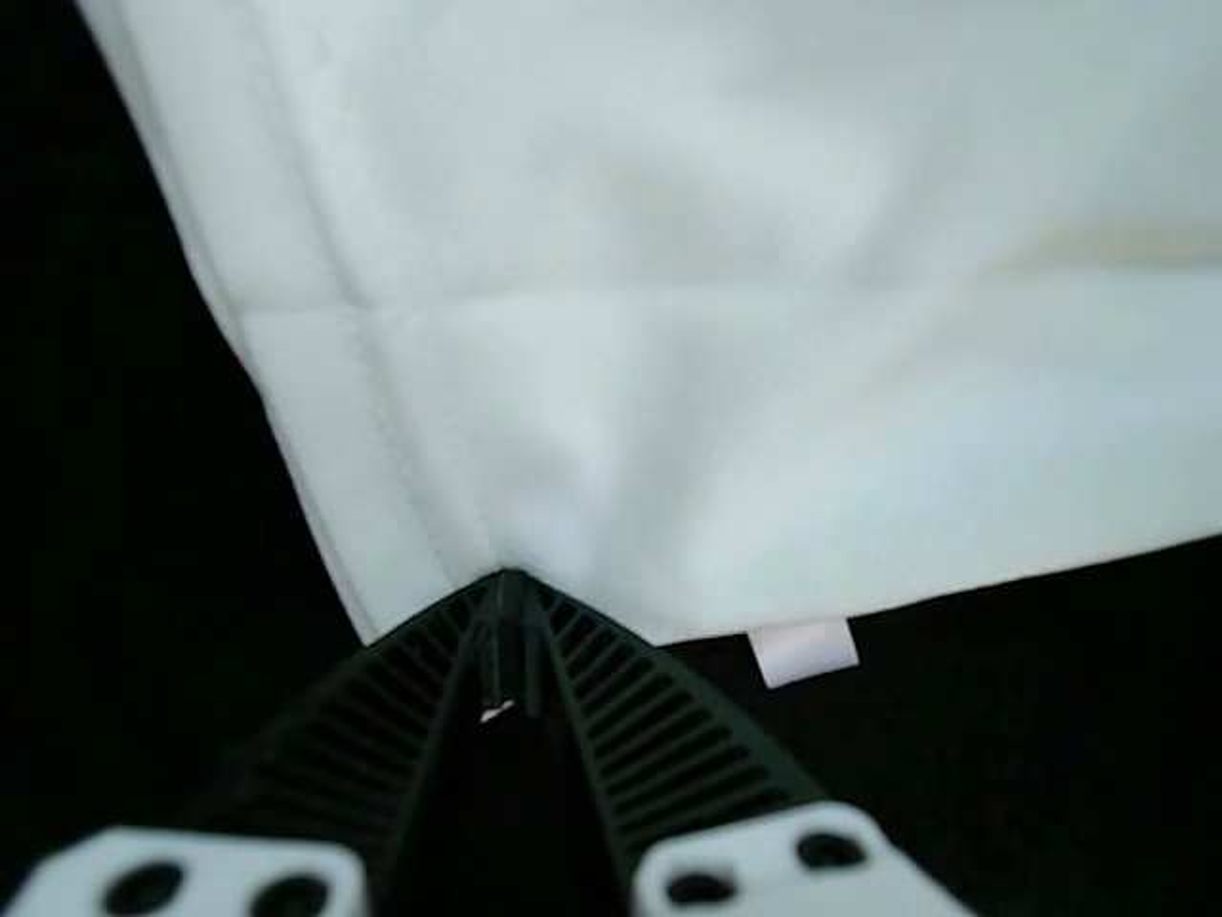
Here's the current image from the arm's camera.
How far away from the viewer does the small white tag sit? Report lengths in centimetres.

15.8 centimetres

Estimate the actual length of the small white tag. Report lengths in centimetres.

1.7 centimetres

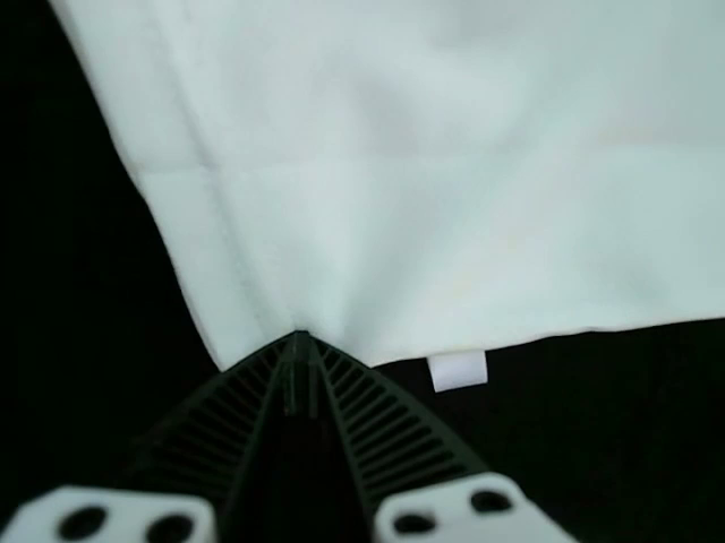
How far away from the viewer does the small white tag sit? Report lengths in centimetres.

16.1 centimetres

